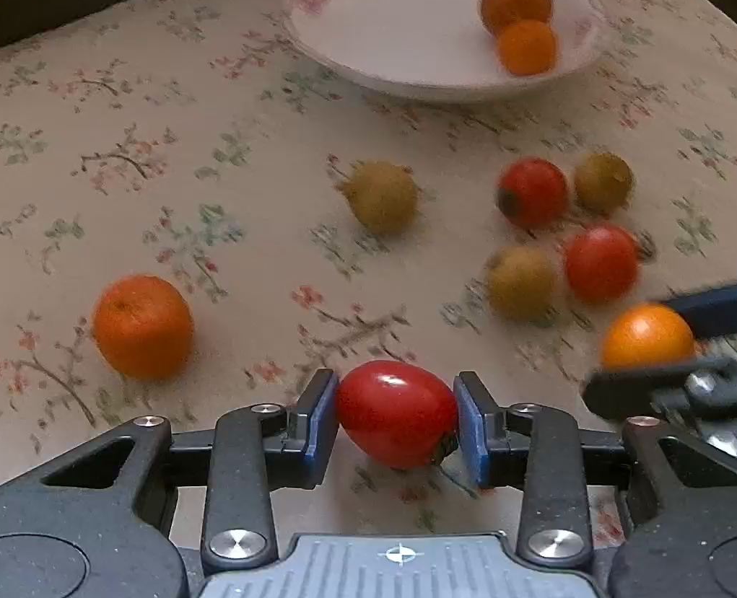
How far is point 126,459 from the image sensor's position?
0.301 feet

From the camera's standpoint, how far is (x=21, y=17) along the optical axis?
321 millimetres

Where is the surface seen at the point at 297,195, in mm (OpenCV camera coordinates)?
(-31, -45, 230)

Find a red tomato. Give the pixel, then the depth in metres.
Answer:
(395, 412), 0.134 metres

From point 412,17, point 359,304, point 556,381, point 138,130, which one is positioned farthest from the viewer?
point 412,17

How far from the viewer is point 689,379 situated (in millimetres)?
122

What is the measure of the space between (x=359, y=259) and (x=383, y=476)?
0.279ft

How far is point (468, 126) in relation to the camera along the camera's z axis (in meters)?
0.25

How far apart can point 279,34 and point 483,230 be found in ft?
0.63

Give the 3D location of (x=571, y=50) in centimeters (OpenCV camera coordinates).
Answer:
(10.8, -13.3, 25.3)

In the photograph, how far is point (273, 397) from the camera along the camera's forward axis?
7.07 inches

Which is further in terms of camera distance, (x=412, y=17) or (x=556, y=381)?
(x=412, y=17)

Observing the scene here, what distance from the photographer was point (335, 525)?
6.13 inches

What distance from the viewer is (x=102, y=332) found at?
0.17 meters

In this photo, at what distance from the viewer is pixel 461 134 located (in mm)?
247

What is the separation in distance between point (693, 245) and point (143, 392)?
9.07 inches

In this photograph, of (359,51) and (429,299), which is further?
(359,51)
